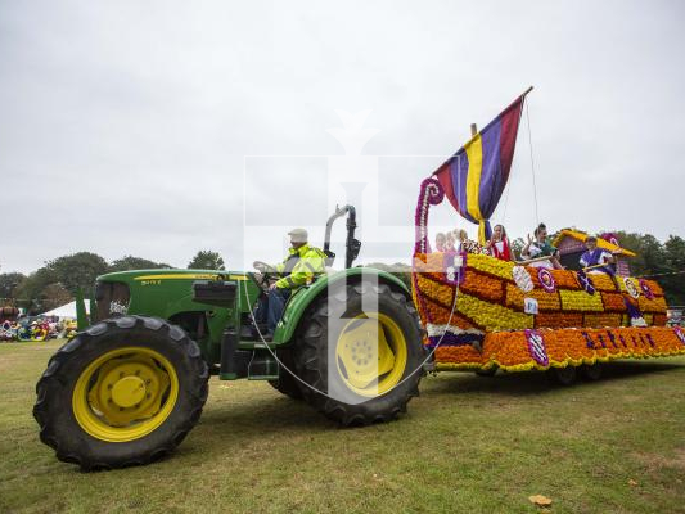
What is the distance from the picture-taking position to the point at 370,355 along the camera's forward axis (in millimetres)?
4436

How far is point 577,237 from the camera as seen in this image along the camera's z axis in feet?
31.0

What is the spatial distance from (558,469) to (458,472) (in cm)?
64

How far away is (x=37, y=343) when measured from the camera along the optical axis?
19692 millimetres

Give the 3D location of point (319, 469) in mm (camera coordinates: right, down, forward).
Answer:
(-155, 1441, 2964)

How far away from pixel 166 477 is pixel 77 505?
0.52m

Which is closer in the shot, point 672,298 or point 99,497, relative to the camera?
point 99,497

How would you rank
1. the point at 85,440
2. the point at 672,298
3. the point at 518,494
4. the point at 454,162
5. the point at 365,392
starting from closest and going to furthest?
the point at 518,494, the point at 85,440, the point at 365,392, the point at 454,162, the point at 672,298

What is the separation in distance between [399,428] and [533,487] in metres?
1.51

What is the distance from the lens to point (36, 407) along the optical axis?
2.93 metres

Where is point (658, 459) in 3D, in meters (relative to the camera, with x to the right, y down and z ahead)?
(2.13, 1.36, 2.90)

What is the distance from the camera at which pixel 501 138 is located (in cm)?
761

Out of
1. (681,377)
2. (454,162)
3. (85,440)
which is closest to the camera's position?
(85,440)

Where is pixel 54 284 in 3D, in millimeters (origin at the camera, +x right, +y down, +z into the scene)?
(-47971, 4627, 73900)

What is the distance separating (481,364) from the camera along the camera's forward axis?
5.38 metres

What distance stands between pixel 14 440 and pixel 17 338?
22559 mm

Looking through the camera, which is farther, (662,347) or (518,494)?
(662,347)

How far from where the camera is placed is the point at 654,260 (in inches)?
2233

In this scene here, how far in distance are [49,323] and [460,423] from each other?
28852mm

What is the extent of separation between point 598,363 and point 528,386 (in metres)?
1.28

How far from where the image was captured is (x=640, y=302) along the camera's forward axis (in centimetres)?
720

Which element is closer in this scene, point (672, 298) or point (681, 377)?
point (681, 377)

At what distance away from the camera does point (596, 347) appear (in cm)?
595
